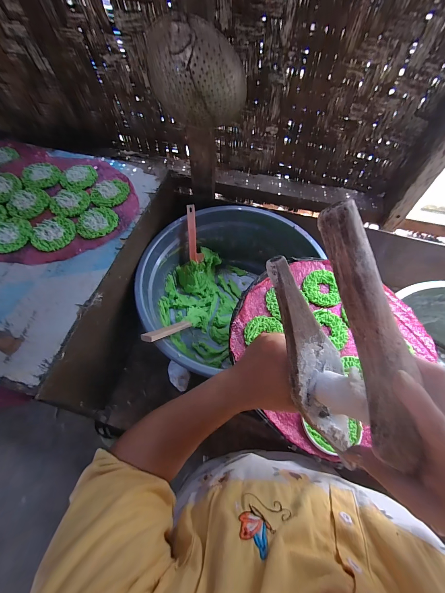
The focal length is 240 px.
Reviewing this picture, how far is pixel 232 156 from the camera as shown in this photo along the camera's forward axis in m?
0.720

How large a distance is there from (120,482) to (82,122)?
0.915 meters

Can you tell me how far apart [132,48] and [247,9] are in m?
0.262

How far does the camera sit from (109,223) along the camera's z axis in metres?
0.481

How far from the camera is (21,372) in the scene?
0.348 m

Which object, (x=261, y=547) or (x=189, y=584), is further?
(x=261, y=547)

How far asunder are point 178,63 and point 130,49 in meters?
0.276

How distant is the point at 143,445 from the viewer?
26.8 centimetres

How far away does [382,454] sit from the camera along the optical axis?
0.551ft

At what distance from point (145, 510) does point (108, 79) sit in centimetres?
86.5

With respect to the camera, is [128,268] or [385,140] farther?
[385,140]

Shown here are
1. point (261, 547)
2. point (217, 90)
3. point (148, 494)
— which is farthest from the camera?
point (217, 90)

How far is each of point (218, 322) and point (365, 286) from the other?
0.513 m

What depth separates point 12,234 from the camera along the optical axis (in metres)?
0.462

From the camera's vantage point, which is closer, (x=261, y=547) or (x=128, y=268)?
(x=261, y=547)

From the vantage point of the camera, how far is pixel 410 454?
0.173m

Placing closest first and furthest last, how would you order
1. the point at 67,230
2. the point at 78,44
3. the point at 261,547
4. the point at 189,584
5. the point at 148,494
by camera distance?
the point at 189,584 < the point at 261,547 < the point at 148,494 < the point at 67,230 < the point at 78,44

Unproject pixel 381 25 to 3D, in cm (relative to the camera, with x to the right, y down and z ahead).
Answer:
(28.6, -48.8, 43.6)

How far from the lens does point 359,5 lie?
16.80 inches

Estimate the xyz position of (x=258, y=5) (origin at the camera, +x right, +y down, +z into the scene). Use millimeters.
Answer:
(68, -544, 453)

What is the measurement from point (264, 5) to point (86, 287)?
24.12 inches

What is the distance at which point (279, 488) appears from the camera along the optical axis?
25.8 cm

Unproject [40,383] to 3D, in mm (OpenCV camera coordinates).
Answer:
(-258, 123, 343)
